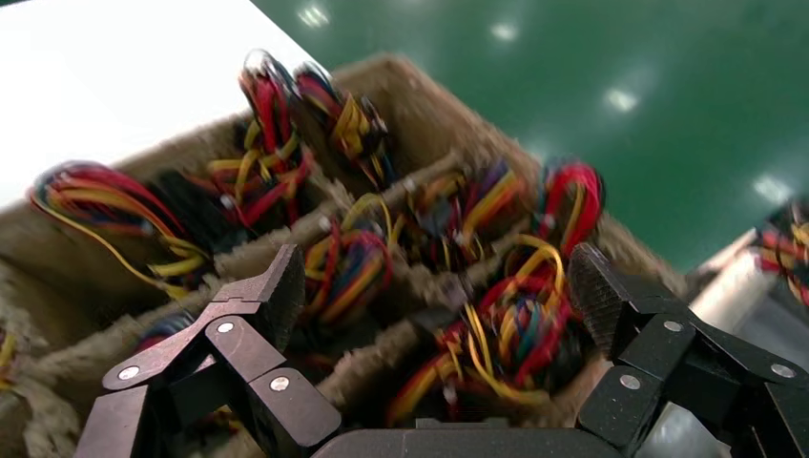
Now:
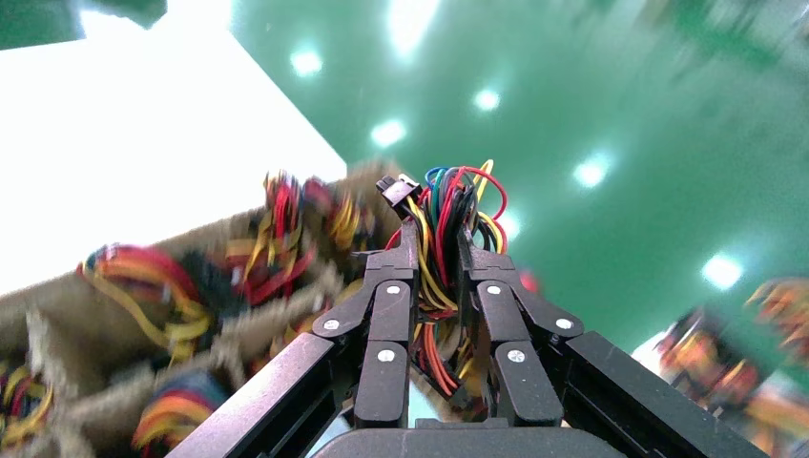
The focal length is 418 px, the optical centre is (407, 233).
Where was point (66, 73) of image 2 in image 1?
[67, 26]
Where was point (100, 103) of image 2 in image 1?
[105, 53]
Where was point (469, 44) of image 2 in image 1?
out of view
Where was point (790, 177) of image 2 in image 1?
out of view
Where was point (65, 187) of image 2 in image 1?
[79, 143]
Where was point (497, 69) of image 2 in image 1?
out of view
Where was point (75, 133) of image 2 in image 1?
[84, 86]
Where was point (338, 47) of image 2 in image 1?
out of view
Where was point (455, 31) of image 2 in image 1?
out of view
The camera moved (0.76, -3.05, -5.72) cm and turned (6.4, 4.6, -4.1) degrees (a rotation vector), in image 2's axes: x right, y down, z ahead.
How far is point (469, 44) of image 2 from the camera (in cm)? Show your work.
In image 1: out of view, so can't triangulate
Estimated depth ~ 258.2 cm
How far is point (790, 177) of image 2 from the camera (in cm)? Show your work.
In image 1: out of view, so can't triangulate
Estimated depth ~ 236.9 cm
